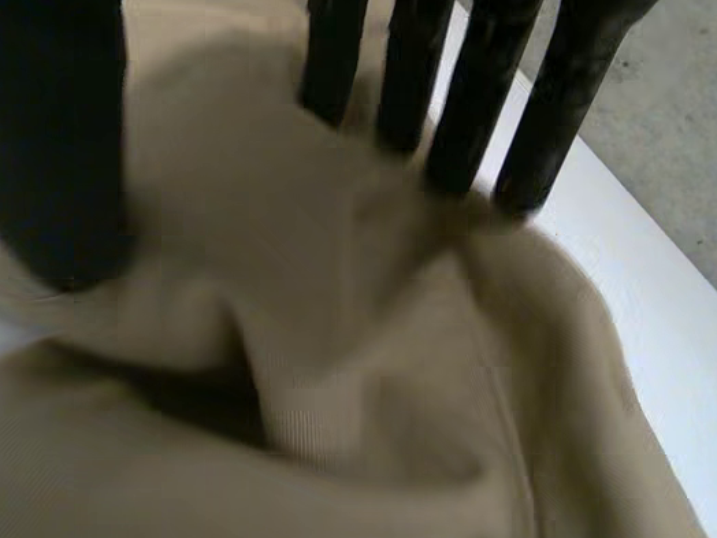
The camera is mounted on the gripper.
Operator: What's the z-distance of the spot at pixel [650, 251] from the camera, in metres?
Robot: I'd say 0.543 metres.
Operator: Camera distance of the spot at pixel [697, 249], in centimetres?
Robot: Close to 57.3 centimetres.
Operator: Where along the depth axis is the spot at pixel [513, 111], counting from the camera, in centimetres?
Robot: Around 54.8 centimetres.
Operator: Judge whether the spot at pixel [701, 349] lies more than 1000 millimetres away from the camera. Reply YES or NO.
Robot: NO
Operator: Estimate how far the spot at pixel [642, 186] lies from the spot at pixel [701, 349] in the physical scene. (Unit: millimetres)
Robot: It comes to 176 millimetres.
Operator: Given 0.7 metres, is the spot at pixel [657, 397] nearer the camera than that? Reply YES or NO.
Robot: YES
